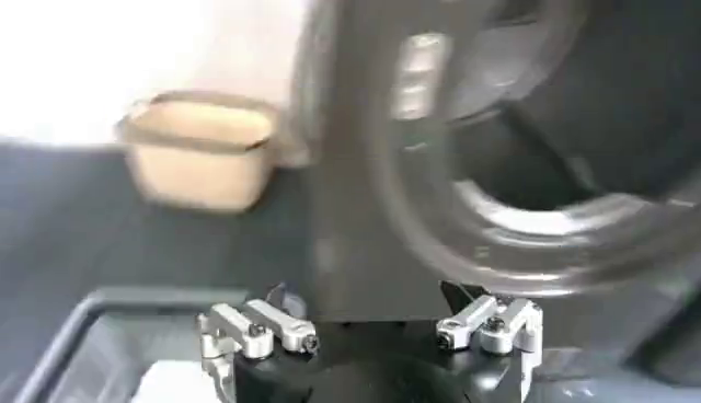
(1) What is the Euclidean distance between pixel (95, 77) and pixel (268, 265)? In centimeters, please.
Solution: ~74.0 centimeters
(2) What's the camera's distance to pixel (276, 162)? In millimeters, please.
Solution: ~1153 millimeters
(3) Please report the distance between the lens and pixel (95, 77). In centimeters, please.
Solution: ~101.6 centimeters
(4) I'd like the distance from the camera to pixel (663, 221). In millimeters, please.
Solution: ~496 millimeters
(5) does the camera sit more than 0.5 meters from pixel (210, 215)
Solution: yes
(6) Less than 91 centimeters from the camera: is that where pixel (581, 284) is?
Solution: yes
